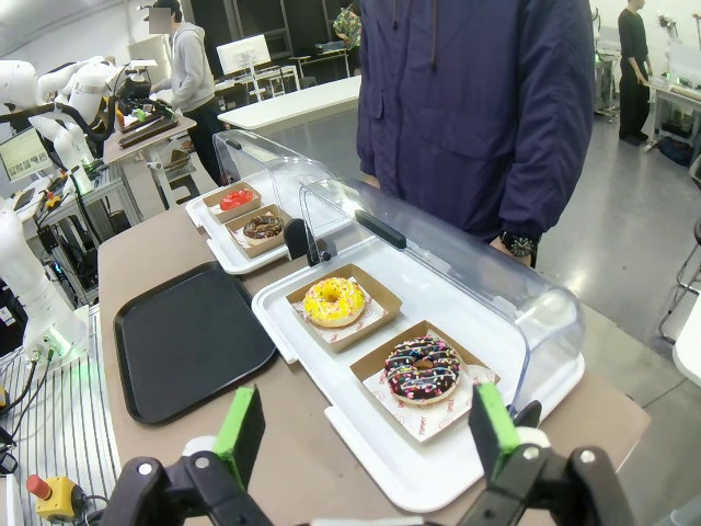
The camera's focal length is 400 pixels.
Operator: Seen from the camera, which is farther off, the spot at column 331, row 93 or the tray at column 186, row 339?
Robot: The spot at column 331, row 93
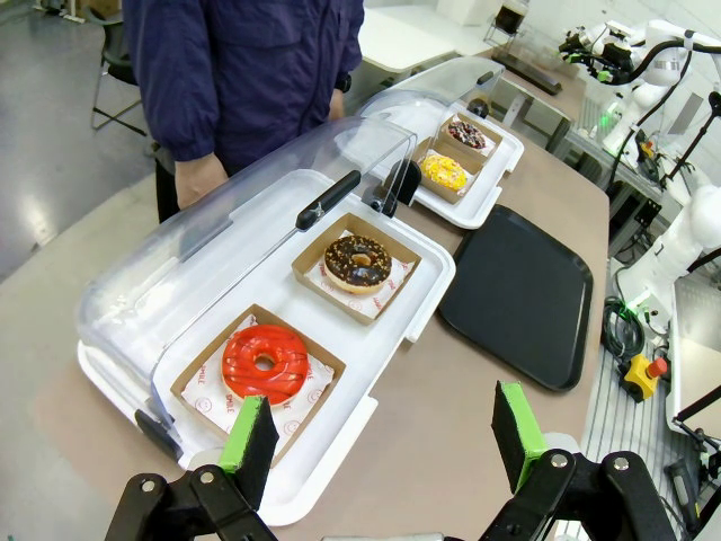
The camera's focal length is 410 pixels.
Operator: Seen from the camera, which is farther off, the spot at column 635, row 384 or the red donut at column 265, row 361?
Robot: The spot at column 635, row 384
